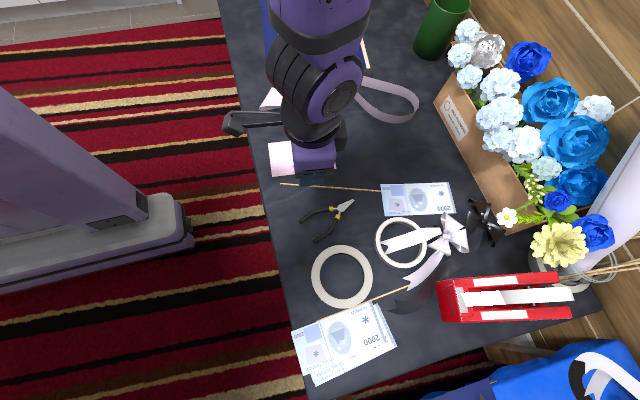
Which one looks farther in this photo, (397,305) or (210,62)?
(210,62)

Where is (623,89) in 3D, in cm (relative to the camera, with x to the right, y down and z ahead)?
(43.6, -15.9, 40.8)

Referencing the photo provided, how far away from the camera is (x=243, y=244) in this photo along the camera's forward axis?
2.666 ft

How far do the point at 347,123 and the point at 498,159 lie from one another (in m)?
0.292

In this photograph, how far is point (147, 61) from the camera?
1029mm

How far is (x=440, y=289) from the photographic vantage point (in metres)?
0.473

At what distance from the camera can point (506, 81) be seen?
46.5 centimetres

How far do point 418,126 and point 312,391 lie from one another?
53.3cm

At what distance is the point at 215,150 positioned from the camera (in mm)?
916

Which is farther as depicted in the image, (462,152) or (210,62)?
(210,62)

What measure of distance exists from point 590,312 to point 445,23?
1.997ft

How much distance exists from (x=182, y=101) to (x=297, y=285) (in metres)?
0.817

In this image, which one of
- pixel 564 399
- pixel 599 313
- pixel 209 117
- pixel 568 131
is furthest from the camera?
pixel 209 117

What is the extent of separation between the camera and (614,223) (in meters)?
0.364

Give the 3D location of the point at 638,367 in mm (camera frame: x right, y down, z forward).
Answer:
(523, 275, 467)

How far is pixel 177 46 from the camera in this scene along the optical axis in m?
1.063

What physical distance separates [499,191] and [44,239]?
91.0cm

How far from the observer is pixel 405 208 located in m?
0.542

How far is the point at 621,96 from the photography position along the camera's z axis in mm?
412

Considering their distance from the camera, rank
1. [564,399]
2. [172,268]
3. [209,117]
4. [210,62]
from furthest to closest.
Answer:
[210,62]
[209,117]
[172,268]
[564,399]

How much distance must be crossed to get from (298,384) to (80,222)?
0.598 m

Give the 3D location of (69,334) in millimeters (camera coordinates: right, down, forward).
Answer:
(-622, 334, 705)

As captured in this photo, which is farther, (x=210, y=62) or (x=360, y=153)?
(x=210, y=62)
